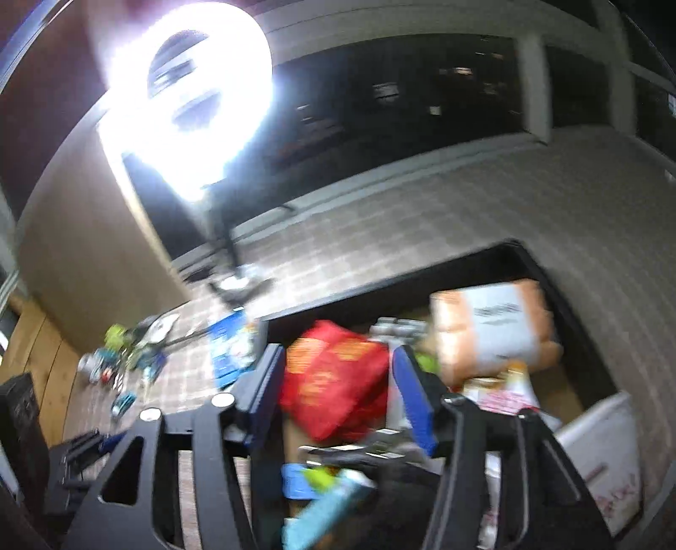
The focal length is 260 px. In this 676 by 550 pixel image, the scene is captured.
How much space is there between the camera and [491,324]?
197 millimetres

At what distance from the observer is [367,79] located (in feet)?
1.344

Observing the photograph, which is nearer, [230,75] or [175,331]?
[230,75]

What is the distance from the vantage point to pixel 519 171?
427 millimetres

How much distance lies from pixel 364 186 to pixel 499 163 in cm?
32.6

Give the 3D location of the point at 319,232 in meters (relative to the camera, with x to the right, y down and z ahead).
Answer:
(-0.033, -0.092, 0.476)

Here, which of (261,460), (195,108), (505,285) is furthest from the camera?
(195,108)

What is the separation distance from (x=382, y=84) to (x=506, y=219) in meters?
0.364

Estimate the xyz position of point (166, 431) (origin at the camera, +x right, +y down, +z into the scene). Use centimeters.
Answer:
(-5.2, 4.6, 5.7)

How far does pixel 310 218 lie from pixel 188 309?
12.14 inches

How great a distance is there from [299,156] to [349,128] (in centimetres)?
12.1

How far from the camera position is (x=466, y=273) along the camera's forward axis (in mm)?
274

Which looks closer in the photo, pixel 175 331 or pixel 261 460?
pixel 261 460

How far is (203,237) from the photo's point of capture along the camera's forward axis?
560 mm

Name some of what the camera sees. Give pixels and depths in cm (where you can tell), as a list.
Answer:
- red bag [338, 376]: 20.5 cm
- container [380, 288]: 28.0 cm
- bright ring light [190, 97]

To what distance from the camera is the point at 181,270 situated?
1.881ft

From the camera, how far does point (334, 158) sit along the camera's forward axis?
0.514 m

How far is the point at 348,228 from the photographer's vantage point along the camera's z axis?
17.87 inches
